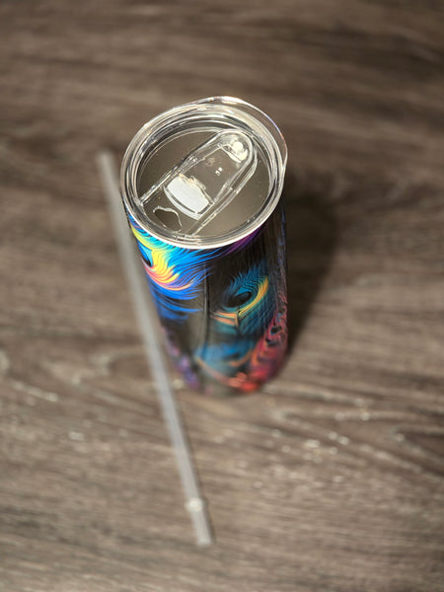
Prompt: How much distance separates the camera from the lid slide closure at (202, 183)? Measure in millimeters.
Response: 408 millimeters

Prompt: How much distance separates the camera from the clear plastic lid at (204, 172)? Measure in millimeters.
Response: 410 millimeters

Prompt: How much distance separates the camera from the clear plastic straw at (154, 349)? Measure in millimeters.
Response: 541 millimeters

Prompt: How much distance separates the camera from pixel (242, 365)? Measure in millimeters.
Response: 497 millimeters

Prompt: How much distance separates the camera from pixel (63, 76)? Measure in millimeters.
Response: 595 millimeters

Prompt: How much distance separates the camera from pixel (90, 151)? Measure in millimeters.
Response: 576 millimeters

